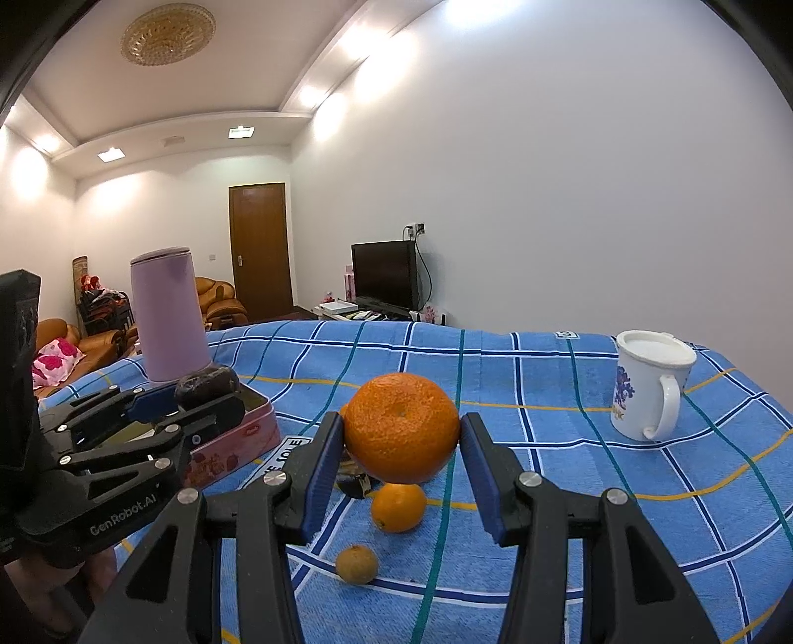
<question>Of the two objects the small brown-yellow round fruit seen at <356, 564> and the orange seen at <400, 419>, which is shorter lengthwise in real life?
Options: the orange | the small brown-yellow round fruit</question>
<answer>the small brown-yellow round fruit</answer>
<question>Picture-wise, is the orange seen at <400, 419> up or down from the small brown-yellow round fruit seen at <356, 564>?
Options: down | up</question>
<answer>up</answer>
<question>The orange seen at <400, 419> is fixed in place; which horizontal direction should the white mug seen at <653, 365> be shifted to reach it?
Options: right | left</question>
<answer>left</answer>
